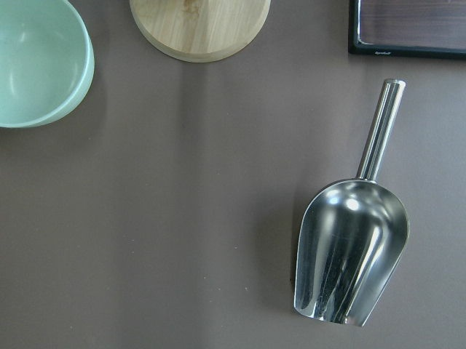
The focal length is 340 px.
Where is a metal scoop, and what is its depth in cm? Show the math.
Location: (351, 254)
Opposite edges: (324, 187), (407, 217)
Size in pixels = √((407 − 324)² + (217 − 187)²) = 88 px
Real size ≈ 7.8 cm
Depth = focal length × real size ÷ size in pixels = 340 × 7.8 ÷ 88 = 30.1 cm
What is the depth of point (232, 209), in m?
0.348
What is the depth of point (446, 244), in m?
0.345
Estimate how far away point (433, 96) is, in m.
0.356
